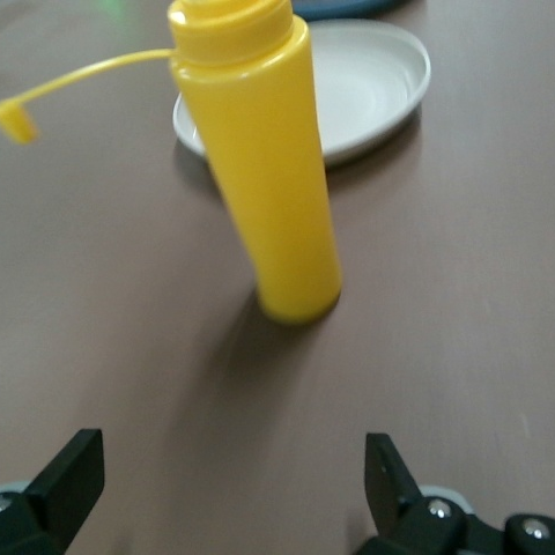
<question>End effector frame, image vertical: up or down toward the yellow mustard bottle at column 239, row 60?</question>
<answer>Up.</answer>
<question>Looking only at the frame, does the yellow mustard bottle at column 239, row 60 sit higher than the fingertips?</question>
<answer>Yes.</answer>
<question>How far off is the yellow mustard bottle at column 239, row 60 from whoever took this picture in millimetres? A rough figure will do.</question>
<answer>134 mm.</answer>
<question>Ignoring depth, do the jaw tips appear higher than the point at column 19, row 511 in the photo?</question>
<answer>Yes.</answer>
